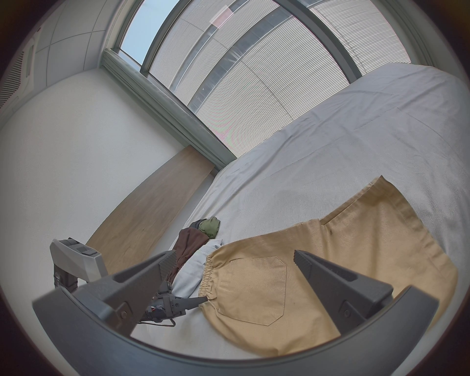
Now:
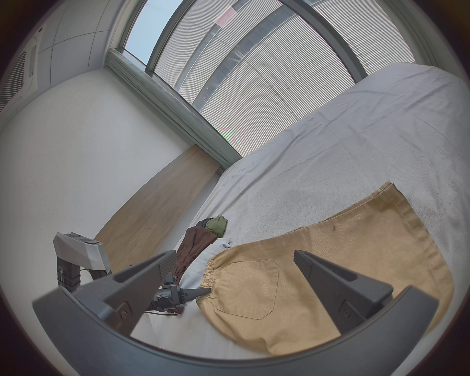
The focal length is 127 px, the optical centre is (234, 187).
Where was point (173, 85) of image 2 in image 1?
[169, 86]
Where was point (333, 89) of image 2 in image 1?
[327, 90]
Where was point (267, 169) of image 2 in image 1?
[260, 170]
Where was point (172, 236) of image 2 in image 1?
[166, 238]
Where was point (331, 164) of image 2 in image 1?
[322, 164]
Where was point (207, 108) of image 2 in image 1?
[202, 109]
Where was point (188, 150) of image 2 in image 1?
[183, 151]
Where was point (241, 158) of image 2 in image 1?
[235, 159]
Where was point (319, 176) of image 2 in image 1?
[310, 177]
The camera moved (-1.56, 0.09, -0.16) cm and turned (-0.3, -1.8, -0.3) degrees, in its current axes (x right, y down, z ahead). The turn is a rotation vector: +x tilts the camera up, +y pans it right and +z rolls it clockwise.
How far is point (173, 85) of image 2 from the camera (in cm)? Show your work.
Same point in image 1: (169, 86)
Lens distortion: too large to triangulate
Depth by eye ≈ 111.6 cm
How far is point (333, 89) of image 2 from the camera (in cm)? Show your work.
Same point in image 1: (327, 90)
Lens distortion: too large to triangulate
Depth by eye ≈ 68.8 cm
